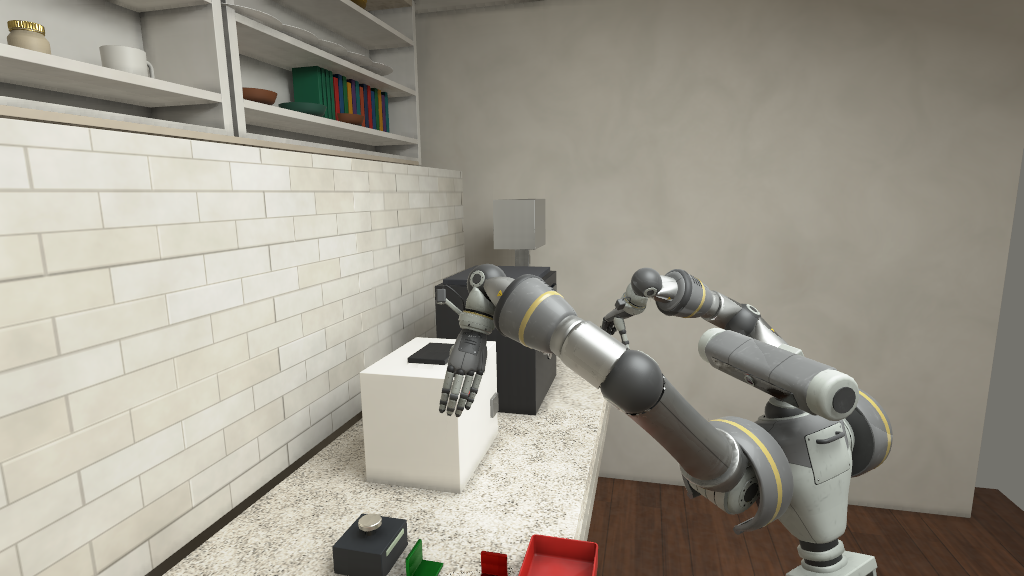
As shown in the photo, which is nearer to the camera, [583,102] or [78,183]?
[78,183]

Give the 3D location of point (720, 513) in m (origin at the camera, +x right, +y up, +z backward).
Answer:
(1.099, -1.189, -2.829)

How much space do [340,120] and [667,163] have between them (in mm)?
1640

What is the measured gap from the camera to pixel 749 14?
8.579 ft

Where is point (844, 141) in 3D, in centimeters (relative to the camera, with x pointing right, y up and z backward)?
(161.6, 71.2, -260.8)

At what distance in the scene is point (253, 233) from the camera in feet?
4.472

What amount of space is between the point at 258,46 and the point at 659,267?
211.8 cm

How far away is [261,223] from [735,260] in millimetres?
2318

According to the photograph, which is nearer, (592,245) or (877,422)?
(877,422)

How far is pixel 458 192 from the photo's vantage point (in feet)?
9.267

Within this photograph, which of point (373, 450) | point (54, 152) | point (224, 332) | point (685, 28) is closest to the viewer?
point (54, 152)

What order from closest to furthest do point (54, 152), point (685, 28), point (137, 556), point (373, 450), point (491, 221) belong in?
point (54, 152) < point (137, 556) < point (373, 450) < point (685, 28) < point (491, 221)

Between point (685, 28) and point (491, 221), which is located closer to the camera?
point (685, 28)

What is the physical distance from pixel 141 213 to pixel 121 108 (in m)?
0.728

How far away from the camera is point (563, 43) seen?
2846mm

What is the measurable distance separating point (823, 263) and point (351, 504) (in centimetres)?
250.3

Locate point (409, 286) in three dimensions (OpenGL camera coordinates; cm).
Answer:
(-43.4, 0.6, -227.1)

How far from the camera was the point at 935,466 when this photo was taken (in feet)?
9.039

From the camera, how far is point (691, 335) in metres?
2.942

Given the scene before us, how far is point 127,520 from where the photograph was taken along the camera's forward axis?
3.442 ft

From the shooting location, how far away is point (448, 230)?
8.852ft

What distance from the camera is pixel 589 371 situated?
2.647ft

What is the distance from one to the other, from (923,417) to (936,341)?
40.0 centimetres
